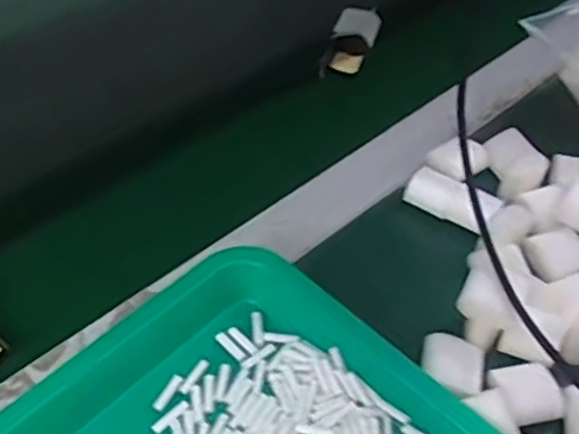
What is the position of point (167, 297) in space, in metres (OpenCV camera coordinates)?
(-0.077, 0.052, 0.427)

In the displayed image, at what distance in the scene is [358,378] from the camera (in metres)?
0.386

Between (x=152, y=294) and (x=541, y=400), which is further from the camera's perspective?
(x=152, y=294)

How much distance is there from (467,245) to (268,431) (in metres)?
0.196

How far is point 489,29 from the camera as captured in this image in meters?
1.073

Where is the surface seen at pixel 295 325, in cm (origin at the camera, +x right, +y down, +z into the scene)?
(0.4, 6.8, 41.2)

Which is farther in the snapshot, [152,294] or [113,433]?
[152,294]

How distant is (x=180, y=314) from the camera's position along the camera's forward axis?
42.1 centimetres

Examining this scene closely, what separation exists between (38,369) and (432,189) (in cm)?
28.5

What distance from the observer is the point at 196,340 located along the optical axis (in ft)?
1.358

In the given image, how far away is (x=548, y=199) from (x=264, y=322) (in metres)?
0.226

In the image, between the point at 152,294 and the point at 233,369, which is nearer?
the point at 233,369

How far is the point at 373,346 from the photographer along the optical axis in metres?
0.386

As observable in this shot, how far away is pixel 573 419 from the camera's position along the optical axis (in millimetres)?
367

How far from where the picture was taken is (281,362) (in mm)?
401

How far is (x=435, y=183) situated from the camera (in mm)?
480

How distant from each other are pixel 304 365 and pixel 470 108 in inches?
11.52

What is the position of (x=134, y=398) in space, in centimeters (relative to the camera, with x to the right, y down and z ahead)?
(-8.9, 10.6, 39.0)

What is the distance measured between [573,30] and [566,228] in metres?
0.155

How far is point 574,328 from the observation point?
39.2 cm

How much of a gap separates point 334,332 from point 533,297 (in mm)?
125
